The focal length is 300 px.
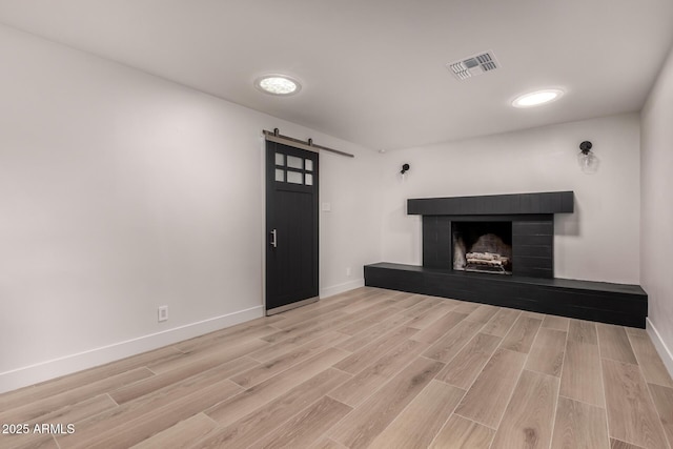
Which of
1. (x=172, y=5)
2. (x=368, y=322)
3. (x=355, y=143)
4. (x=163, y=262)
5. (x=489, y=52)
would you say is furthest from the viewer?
(x=355, y=143)

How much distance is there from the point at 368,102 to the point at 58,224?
9.65ft

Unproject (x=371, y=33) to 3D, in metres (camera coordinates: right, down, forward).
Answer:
(0.24, -1.33, 2.12)

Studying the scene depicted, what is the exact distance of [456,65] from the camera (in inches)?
101

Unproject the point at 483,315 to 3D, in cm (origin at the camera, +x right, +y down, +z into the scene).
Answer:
(172, 107, 357)

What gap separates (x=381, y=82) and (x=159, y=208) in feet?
7.68

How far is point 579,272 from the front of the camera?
3938 millimetres

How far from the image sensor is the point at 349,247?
4988mm

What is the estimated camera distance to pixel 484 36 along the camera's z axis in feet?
7.04

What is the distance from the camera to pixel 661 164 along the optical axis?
2.56 metres

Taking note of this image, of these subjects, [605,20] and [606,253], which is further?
[606,253]

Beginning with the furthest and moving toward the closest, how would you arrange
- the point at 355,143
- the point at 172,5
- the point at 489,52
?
the point at 355,143
the point at 489,52
the point at 172,5

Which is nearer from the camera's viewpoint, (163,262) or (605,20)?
(605,20)

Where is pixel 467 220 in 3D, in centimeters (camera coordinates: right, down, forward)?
(201, -6, 468)

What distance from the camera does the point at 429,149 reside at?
5172mm

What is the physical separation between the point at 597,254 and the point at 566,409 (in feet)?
9.53

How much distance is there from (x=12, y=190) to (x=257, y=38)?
1.95 metres

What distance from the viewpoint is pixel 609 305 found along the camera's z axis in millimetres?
3254

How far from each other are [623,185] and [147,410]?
5175 mm

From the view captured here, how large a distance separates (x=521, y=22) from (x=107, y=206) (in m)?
3.29

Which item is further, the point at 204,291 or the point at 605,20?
the point at 204,291

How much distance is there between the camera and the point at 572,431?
1.58 m

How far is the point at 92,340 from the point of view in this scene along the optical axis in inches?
92.4
